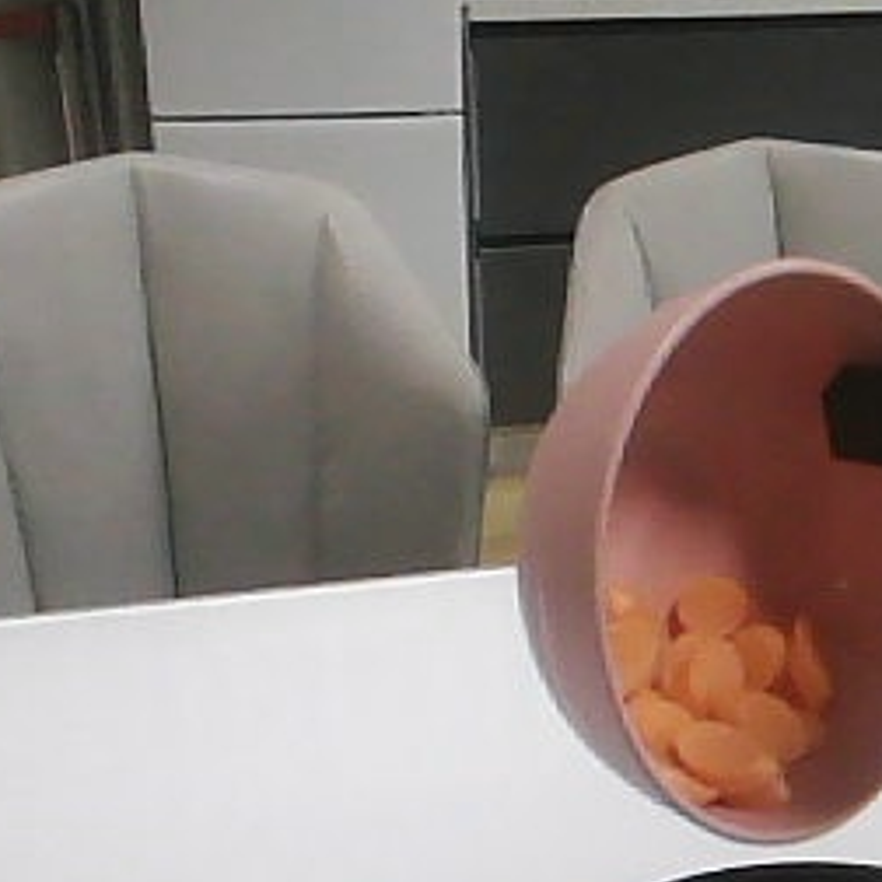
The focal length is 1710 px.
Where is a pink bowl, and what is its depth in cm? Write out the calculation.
Position in the image: (687, 463)
Endpoints: (682, 299), (818, 832)
Size in pixels = sqrt((818 - 682)^2 + (832 - 299)^2) = 550 px
Physical size ≈ 12.6 cm
Depth = focal length * physical size / size in pixels = 1710 * 12.6 / 550 = 39.2 cm
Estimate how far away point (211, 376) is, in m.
1.35
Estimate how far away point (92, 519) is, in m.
1.33
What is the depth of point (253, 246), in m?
1.34
